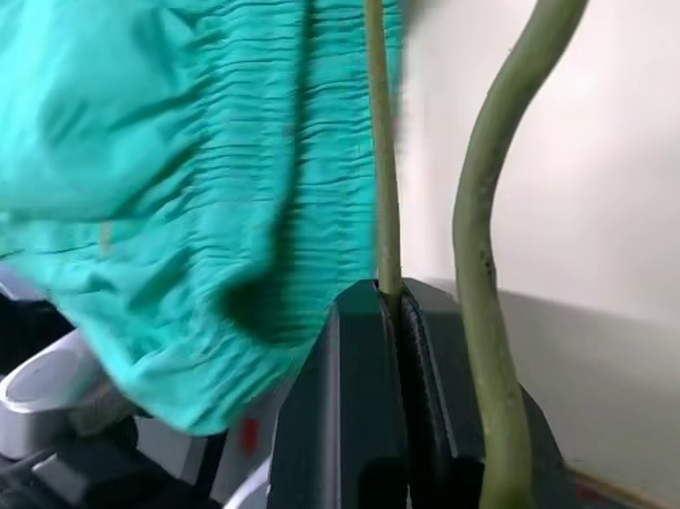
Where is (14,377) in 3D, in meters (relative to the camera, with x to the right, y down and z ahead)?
(-0.240, 0.091, 0.387)

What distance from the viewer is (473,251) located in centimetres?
5.8

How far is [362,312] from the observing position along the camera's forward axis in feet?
0.25

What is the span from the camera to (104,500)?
284 millimetres

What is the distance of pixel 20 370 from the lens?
392 mm

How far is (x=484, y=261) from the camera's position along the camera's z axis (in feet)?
0.19

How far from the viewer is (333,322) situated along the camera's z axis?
0.07m

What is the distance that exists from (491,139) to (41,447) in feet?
1.32

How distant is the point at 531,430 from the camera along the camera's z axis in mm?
63

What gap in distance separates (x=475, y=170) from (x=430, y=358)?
0.03 m

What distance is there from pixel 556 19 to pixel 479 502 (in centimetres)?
5.3

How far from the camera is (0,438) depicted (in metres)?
0.36

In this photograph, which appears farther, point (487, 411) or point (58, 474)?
point (58, 474)

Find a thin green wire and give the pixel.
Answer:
(379, 124)

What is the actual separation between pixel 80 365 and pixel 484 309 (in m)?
0.40

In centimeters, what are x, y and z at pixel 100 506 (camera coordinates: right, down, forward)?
(-12.7, 13.4, 28.1)
